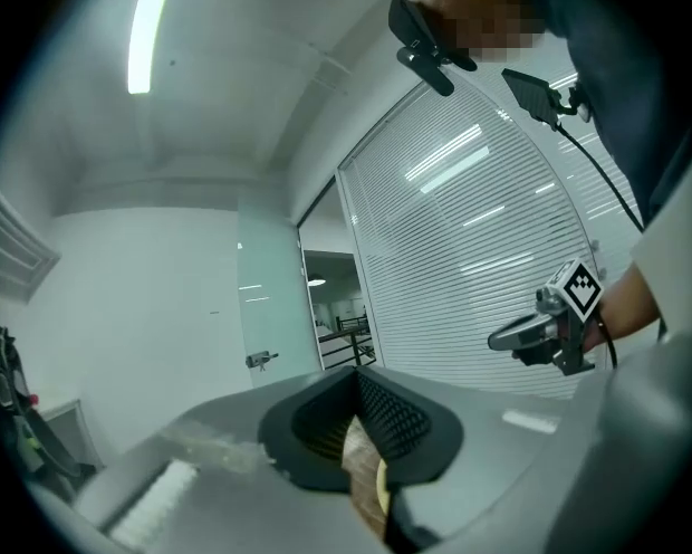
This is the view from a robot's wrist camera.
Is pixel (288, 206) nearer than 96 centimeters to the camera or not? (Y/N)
N
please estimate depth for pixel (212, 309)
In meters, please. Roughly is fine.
1.30 meters
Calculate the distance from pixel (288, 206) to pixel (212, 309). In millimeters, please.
1575 millimeters
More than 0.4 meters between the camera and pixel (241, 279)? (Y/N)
Y
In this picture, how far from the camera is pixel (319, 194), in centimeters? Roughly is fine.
156 centimeters
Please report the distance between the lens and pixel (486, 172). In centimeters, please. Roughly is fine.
54 centimeters
